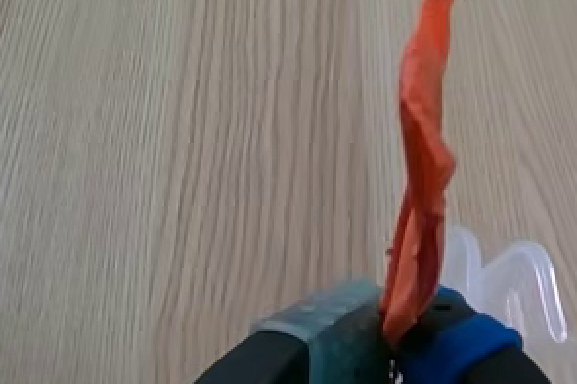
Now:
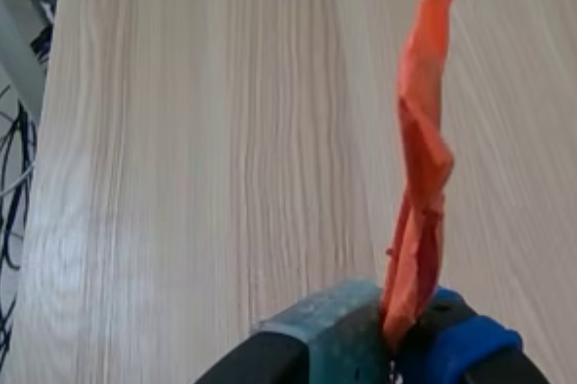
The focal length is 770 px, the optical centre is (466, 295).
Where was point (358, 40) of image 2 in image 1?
out of view
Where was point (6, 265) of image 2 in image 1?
out of view
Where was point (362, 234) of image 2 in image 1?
[354, 74]
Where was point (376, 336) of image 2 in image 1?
on the gripper
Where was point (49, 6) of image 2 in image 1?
out of view
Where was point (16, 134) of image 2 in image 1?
out of view
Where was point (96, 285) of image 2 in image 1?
out of view
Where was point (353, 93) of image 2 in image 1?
out of view
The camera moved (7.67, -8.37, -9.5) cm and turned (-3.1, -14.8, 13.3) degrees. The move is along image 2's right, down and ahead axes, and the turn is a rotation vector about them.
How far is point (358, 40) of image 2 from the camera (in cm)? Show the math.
Match in image 1: out of view, so can't triangulate
Depth: about 54.6 cm
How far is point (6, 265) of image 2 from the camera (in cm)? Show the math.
Match in image 1: out of view, so can't triangulate
Depth: about 134.8 cm
